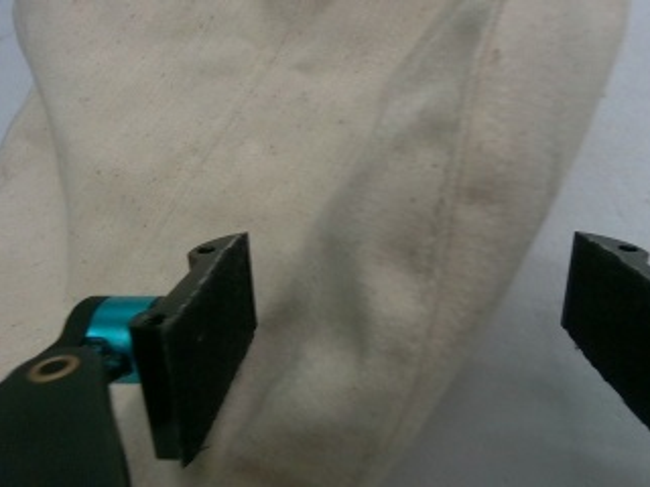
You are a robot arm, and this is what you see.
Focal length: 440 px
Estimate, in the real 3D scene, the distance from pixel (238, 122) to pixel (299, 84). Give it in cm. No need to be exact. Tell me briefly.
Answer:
Going straight from pixel (238, 122) to pixel (299, 84) covers 3 centimetres.
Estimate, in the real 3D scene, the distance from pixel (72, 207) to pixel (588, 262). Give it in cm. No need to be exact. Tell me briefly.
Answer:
Going straight from pixel (72, 207) to pixel (588, 262) covers 20 centimetres.
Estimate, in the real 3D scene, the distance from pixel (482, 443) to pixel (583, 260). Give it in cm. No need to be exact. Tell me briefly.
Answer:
Going straight from pixel (482, 443) to pixel (583, 260) covers 5 centimetres.
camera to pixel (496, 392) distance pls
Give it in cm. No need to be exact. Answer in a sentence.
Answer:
Relative to the camera, pixel (496, 392) sits at a depth of 11 centimetres.
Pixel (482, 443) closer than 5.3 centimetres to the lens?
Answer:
no
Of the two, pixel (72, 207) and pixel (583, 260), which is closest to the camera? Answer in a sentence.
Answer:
In this photo, of pixel (72, 207) and pixel (583, 260), the one closer to the camera is pixel (583, 260).
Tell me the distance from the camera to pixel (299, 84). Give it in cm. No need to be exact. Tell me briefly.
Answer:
In camera coordinates, pixel (299, 84) has a depth of 19 centimetres.
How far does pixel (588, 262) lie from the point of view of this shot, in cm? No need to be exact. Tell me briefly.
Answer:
The image puts pixel (588, 262) at a depth of 8 centimetres.
